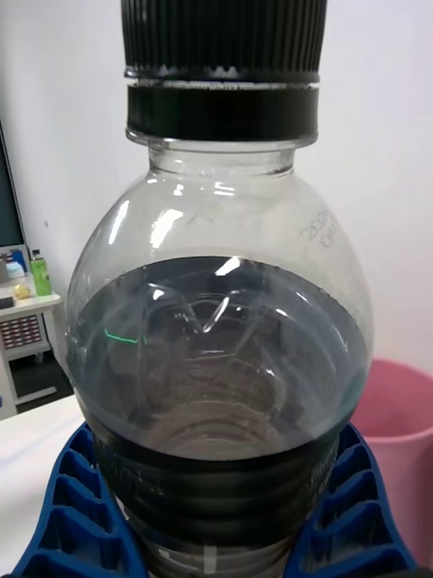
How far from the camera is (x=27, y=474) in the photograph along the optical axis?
24.21 inches

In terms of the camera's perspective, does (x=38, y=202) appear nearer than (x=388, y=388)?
No

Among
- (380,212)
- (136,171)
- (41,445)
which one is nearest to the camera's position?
(380,212)

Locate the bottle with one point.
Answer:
(217, 343)

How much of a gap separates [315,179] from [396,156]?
0.357ft

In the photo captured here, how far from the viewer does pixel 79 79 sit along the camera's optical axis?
1082 mm

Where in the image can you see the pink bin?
(400, 433)

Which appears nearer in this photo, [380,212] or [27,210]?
[380,212]

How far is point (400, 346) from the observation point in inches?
16.22

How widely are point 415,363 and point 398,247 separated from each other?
5.30 inches

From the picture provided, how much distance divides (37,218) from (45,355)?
1496 millimetres

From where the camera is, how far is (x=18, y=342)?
3.206 m

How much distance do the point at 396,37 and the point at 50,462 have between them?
2.601ft

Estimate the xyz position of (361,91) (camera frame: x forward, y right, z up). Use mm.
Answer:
(386, 164, 220)

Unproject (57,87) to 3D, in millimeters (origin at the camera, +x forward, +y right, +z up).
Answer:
(1295, -575, 756)

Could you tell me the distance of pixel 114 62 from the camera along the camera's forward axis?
0.861 meters

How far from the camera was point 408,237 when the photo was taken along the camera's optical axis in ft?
1.243

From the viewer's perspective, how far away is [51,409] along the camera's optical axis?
0.829m

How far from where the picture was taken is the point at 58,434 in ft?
2.380
